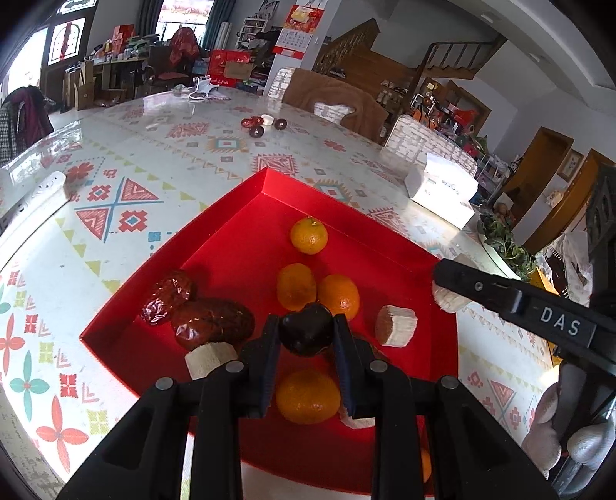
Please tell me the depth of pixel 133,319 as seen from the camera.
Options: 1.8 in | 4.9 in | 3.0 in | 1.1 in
4.9 in
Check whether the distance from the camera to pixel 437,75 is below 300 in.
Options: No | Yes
Yes
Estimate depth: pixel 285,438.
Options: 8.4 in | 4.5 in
4.5 in
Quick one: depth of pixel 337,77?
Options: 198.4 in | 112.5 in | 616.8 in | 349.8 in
112.5 in
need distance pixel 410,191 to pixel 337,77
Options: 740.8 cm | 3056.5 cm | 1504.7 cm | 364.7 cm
364.7 cm
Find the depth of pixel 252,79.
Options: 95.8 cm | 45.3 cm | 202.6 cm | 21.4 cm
202.6 cm
